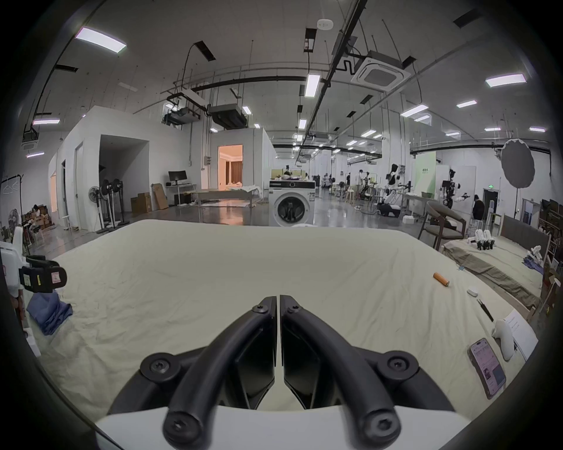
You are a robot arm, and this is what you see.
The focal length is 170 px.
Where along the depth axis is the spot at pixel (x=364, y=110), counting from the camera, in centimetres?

709

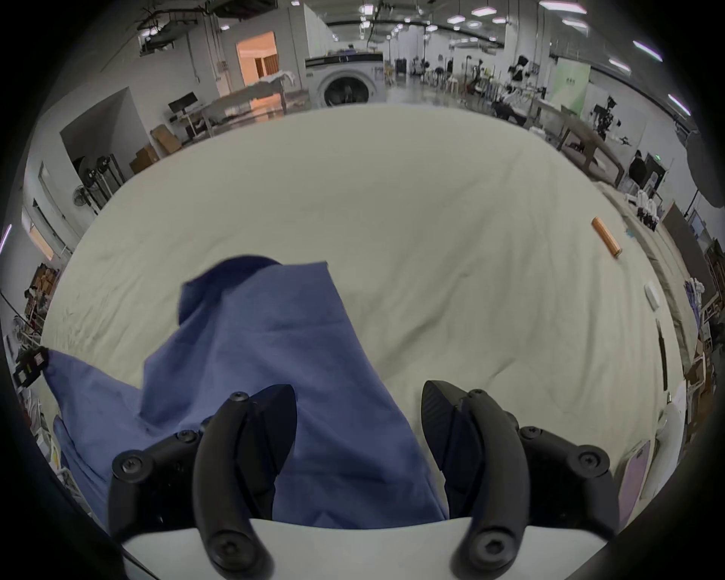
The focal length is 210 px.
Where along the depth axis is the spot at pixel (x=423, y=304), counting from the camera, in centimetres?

15

